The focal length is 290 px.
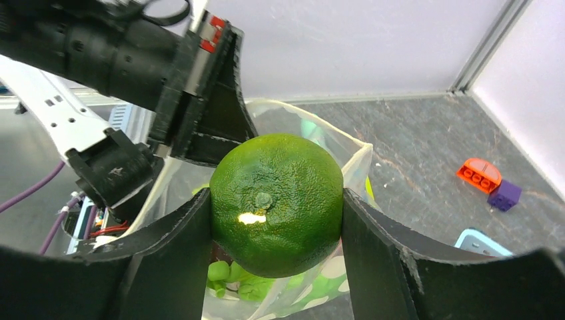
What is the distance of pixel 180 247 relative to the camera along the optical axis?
91 millimetres

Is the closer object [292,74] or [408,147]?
[408,147]

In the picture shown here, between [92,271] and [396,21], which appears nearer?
[92,271]

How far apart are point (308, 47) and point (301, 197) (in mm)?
564

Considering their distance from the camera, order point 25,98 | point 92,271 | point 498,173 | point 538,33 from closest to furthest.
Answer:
point 92,271 < point 25,98 < point 498,173 < point 538,33

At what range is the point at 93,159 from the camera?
33.5cm

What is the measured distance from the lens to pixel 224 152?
0.225 metres

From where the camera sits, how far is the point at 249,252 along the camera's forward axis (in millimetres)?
121

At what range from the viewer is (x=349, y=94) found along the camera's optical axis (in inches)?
26.55

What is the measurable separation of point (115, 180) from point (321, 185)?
0.984 ft

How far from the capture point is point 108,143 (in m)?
0.345

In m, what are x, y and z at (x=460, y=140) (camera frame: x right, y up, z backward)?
(0.376, 0.044, -0.601)

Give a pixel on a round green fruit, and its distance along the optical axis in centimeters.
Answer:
(276, 201), 12.2 centimeters

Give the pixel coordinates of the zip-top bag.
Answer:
(347, 161)

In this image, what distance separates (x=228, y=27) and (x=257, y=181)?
4.09 inches

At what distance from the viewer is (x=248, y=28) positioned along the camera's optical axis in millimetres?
569

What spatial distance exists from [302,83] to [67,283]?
0.682 metres

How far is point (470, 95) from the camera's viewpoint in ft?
2.349

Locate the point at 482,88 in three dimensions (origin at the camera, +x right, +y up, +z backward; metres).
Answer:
(0.501, 0.181, -0.710)
